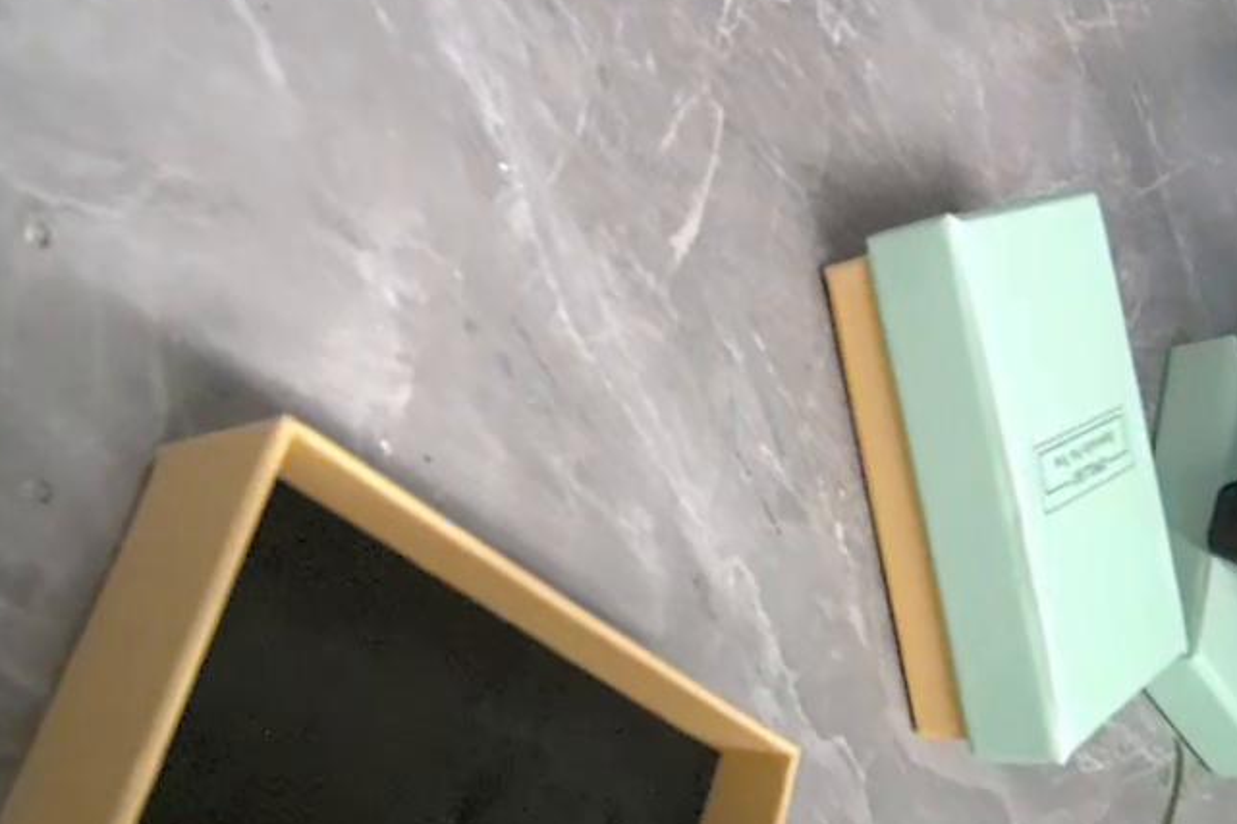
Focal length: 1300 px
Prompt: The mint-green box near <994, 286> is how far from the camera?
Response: 19.7 centimeters.

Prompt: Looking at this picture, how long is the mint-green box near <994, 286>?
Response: 7.7 centimeters, roughly.

